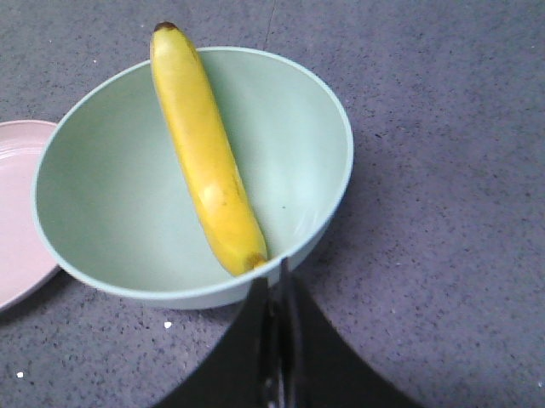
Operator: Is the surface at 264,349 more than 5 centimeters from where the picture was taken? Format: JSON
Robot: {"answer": true}
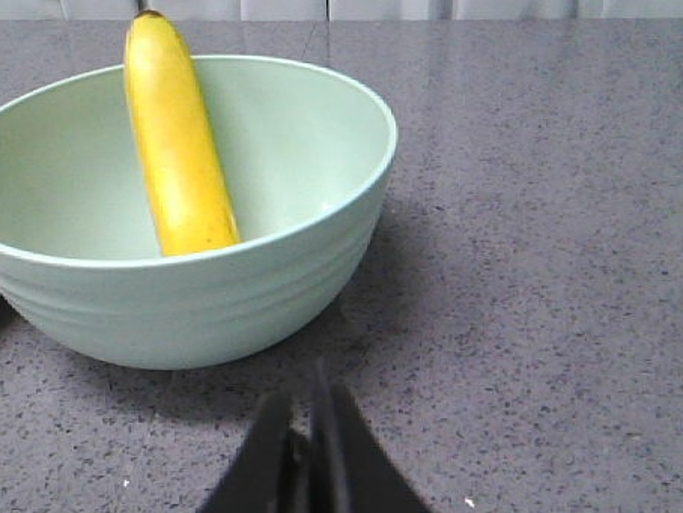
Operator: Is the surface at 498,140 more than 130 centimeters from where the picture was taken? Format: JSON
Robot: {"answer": false}
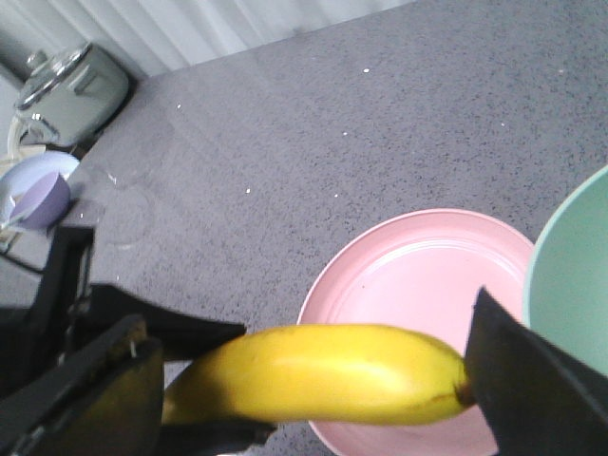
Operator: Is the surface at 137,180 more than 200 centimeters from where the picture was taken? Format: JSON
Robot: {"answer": false}
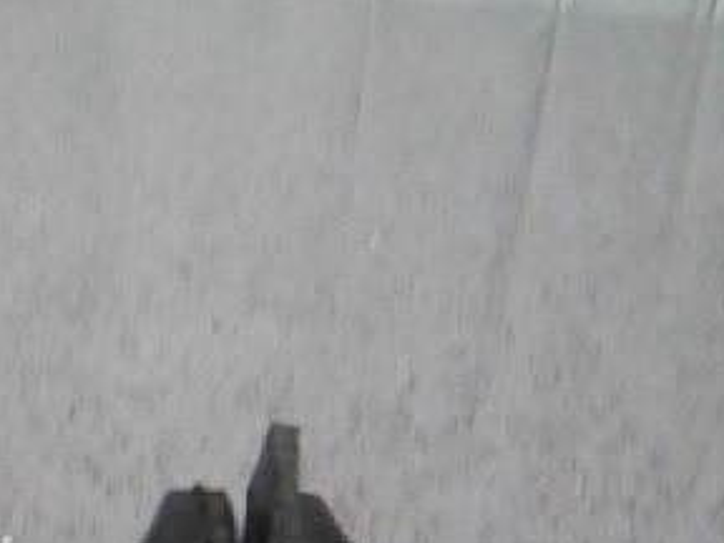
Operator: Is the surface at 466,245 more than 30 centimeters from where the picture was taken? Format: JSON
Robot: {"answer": true}
